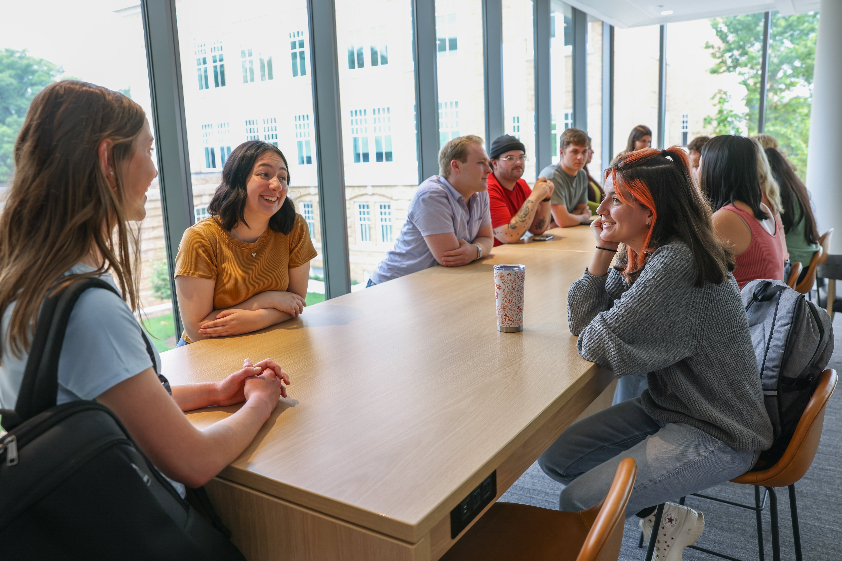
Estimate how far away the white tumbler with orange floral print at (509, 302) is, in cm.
157.7
